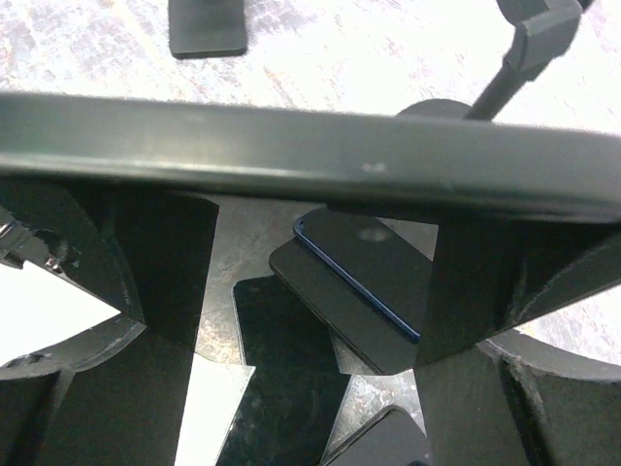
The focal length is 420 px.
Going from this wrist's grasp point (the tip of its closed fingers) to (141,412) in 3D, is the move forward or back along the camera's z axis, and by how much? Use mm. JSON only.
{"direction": "back", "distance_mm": 56}

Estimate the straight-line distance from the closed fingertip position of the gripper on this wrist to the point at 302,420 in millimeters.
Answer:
192

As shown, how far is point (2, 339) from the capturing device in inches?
12.17

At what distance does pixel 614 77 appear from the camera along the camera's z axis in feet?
1.337

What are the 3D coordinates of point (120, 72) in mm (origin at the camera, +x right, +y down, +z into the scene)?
(-171, -145, 376)

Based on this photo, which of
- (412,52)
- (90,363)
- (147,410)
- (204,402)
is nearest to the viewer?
(90,363)

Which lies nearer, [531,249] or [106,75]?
[531,249]

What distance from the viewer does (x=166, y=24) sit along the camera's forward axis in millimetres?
393

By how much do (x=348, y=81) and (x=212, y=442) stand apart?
1.057ft

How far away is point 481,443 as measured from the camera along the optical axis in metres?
0.085

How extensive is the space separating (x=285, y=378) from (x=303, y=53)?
28.8cm

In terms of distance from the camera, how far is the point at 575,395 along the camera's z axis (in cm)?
5.5

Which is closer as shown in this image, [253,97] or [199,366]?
[199,366]

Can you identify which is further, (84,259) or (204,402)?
(204,402)

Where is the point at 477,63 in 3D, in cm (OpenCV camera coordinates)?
(16.1, -16.3, 40.2)

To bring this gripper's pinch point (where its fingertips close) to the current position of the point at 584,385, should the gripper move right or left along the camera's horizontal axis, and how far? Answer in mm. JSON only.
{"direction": "right", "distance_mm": 37}

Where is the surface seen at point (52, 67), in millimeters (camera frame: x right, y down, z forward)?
(-232, -149, 374)

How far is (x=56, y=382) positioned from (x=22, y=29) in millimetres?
445

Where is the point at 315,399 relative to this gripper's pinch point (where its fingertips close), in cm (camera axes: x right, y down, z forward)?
(0.6, 10.4, 15.6)

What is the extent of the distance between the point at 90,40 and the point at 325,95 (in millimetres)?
223

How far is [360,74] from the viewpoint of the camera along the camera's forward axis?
39.1cm

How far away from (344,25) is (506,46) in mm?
159

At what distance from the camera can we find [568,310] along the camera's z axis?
0.341m

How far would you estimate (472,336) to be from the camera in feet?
0.266

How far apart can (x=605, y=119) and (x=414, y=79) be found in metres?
0.185

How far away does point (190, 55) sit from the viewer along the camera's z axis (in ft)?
1.258

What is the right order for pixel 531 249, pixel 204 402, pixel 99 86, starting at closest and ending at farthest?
pixel 531 249, pixel 204 402, pixel 99 86
